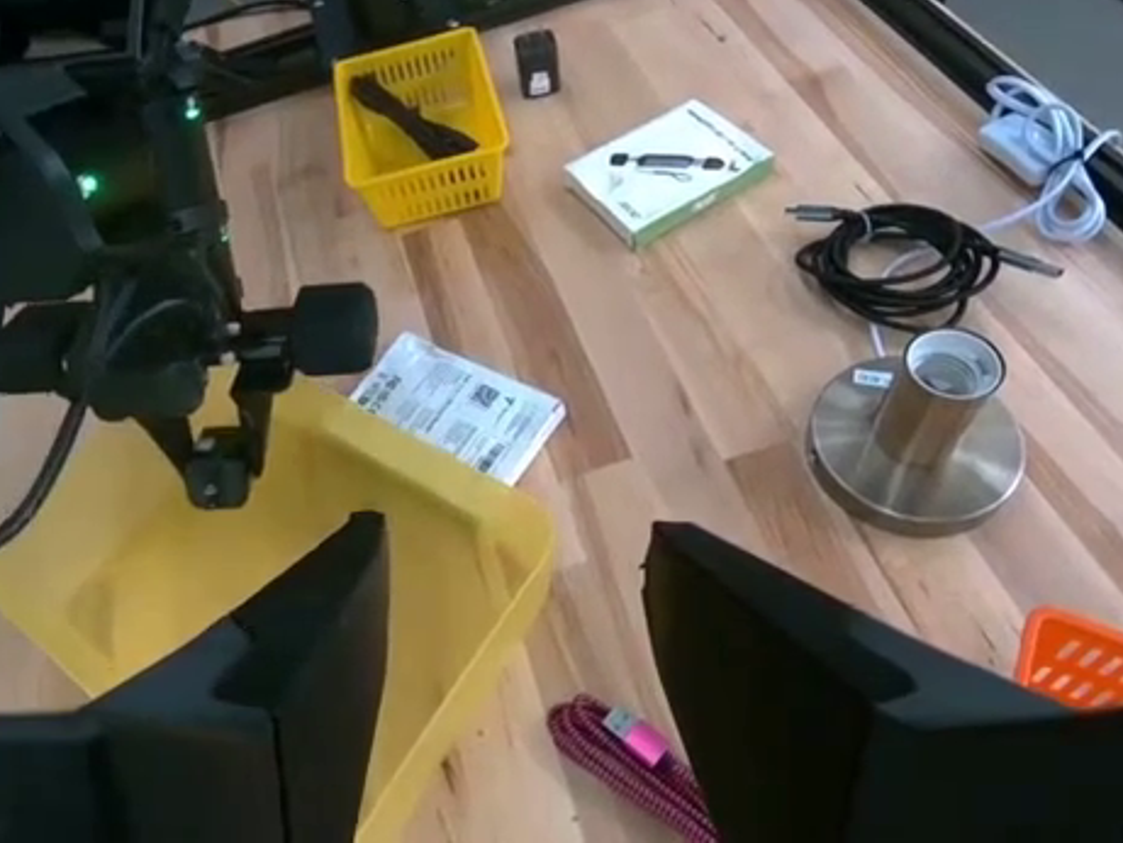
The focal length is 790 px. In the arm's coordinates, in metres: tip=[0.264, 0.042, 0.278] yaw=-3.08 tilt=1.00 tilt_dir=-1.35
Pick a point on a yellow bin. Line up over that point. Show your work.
Yellow bin: pixel (130, 566)
Spot straight below the gripper: (641, 836)
Offset right in the image: about -0.278 m
Offset up in the image: about 0.147 m
Image right, in the arm's axes = (cos(yaw), sin(yaw)) = (cos(-3.08), sin(-3.08)) = (-0.998, -0.062)
Image up, in the arm's axes = (-sin(yaw), cos(yaw)) = (0.062, -0.998)
Move = offset right * image right + offset up * image up = -0.278 * (-0.998, -0.062) + 0.147 * (0.062, -0.998) = (0.287, -0.129) m
Goal = tip + move = (0.264, 0.042) + (0.287, -0.129) = (0.551, -0.087) m
Length of the move = sqrt(0.287^2 + (-0.129)^2) = 0.315 m
Lined up before moving (within 0.02 m)? 0.315 >= 0.02, so no
